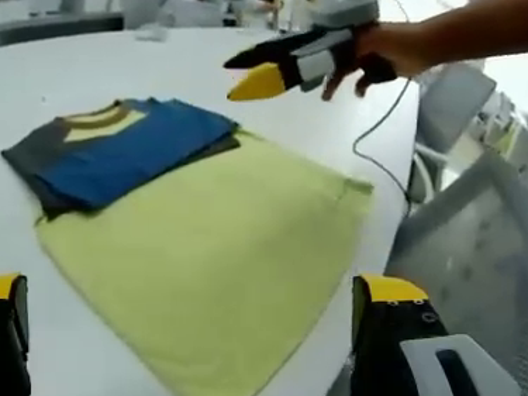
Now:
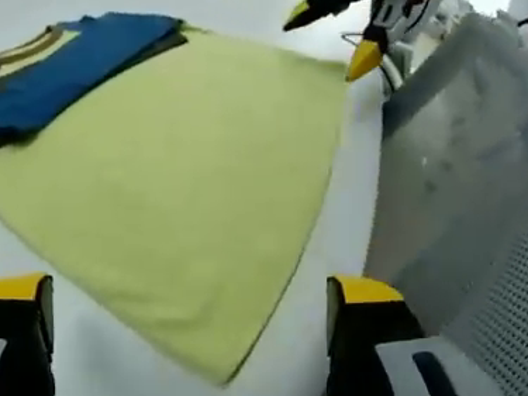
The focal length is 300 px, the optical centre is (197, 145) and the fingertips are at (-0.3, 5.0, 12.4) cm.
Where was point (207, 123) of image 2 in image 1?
[246, 230]
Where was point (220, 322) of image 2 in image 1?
[224, 384]
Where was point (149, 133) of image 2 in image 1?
[198, 231]
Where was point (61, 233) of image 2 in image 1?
[115, 298]
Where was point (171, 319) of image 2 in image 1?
[188, 376]
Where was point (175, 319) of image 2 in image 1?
[191, 376]
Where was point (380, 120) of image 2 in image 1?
[391, 243]
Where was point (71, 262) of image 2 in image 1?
[119, 321]
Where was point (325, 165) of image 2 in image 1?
[337, 274]
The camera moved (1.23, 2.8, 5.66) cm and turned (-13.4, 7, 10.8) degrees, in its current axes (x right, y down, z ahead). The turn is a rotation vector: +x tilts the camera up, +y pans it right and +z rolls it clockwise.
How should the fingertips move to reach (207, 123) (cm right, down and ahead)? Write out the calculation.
In image 1: (246, 230)
Lens distortion: too large to triangulate
Depth ≈ 25.5 cm
Right of the camera = (x - centre x) × depth / focal length = (207 - 197) × 25.5 / 300 = 0.8 cm
Down from the camera = (y - centre y) × depth / focal length = (123 - 145) × 25.5 / 300 = -1.9 cm
Offset = (right, down, depth) - fingertips = (0.8, -1.9, 25.5) - (-0.3, 5.0, 12.4) = (1.1, -6.9, 13.1) cm
Is that point where the fingertips would close? no
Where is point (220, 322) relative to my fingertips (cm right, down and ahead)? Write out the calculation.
In image 1: (224, 384)
Lens distortion: too large to triangulate
Depth ≈ 13.5 cm
Right of the camera ≈ 1.2 cm
Down from the camera ≈ 9.1 cm
Offset = (right, down, depth) - fingertips = (1.2, 9.1, 13.5) - (-0.3, 5.0, 12.4) = (1.5, 4.1, 1.1) cm
Is that point where the fingertips would close? no
